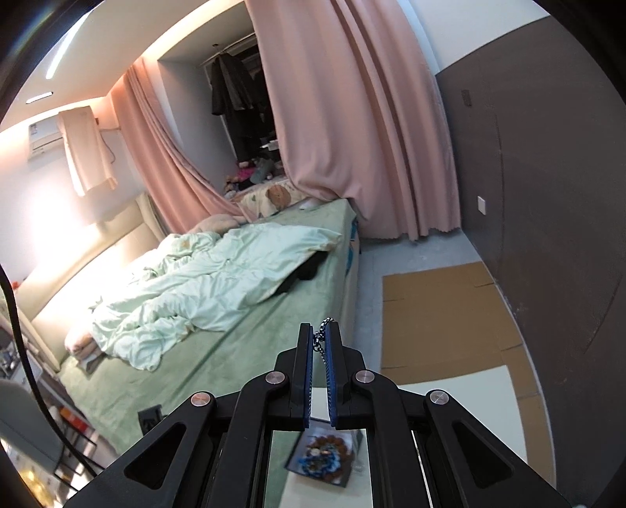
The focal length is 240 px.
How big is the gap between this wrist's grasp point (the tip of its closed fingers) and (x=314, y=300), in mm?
661

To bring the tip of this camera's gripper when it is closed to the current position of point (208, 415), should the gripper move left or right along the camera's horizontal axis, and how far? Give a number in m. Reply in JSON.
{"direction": "left", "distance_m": 0.035}

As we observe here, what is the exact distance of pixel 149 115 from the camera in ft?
4.51

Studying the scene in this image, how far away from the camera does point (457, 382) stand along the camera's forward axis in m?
0.38

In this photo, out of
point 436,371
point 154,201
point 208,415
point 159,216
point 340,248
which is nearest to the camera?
point 208,415

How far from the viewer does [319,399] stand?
467 millimetres

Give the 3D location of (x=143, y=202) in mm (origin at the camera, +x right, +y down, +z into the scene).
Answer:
(-1732, -667, 1892)

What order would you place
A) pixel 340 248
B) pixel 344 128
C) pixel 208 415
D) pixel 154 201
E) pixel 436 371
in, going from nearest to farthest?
pixel 208 415, pixel 436 371, pixel 340 248, pixel 344 128, pixel 154 201

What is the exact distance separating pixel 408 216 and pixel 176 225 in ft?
6.63

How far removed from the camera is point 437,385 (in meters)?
0.40

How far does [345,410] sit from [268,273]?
33.03 inches

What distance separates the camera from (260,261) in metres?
1.02

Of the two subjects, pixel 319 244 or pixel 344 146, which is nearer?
pixel 319 244

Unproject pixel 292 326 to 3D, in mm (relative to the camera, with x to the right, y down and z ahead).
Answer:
(-72, 171, 705)

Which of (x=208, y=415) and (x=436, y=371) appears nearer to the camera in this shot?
(x=208, y=415)

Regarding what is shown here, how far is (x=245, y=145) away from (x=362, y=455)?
2299 millimetres

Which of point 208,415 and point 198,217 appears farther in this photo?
point 198,217

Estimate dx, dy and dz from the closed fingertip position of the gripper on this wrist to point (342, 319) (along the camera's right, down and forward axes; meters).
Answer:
(0.100, 0.157, 0.783)

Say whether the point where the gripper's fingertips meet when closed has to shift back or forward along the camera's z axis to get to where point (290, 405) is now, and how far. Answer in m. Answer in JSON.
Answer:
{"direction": "back", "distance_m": 0.058}

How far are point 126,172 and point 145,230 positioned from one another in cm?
68.1

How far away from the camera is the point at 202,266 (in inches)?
46.81

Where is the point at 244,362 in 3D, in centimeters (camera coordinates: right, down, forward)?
(-20.4, 26.3, 62.8)

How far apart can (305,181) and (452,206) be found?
1040 mm

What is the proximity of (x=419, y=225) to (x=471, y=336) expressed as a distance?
3.062 ft

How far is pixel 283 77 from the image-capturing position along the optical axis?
1.19 metres

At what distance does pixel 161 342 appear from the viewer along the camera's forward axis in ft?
2.62

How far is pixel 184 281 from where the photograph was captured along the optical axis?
1089 mm
